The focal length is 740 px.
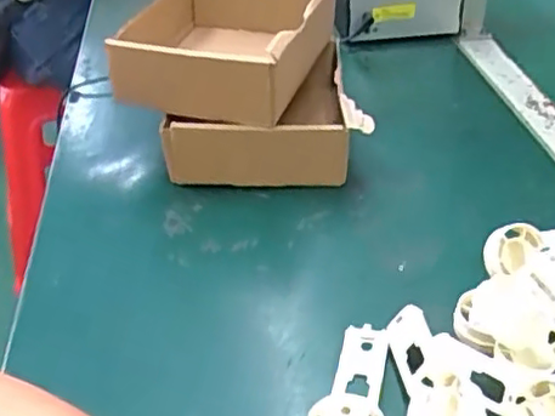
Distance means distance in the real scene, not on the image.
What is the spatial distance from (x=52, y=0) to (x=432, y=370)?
3.376 ft

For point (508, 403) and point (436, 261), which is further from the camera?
point (436, 261)

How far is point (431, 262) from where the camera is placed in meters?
0.487

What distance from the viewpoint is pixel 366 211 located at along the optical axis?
21.05 inches

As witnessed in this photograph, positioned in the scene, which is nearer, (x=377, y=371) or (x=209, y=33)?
(x=377, y=371)

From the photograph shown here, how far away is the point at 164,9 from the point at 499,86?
0.321 m

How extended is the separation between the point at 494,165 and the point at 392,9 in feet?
0.814

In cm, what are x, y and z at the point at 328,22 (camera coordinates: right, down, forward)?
(4.3, -15.8, 62.5)

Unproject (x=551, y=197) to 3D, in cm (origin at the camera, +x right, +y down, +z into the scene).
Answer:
(19.8, -0.8, 53.1)

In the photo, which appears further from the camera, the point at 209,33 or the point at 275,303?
the point at 209,33

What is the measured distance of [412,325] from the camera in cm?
41.7

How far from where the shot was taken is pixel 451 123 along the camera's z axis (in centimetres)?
66.6

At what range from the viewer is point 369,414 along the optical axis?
373 mm

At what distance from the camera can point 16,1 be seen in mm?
1202

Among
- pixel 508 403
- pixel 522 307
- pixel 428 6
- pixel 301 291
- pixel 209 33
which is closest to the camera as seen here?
pixel 508 403

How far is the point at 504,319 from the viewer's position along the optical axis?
415mm

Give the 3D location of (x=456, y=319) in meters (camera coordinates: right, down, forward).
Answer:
(0.103, 0.064, 0.427)

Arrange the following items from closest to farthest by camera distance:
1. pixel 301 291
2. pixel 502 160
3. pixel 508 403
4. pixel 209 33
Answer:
pixel 508 403
pixel 301 291
pixel 502 160
pixel 209 33

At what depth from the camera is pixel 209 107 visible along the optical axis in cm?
53.6

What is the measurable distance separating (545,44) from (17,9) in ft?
2.733

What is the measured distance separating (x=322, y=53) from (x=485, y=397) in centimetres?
37.0

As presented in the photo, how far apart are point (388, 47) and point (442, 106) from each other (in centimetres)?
12.3

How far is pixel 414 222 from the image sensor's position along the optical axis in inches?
20.82
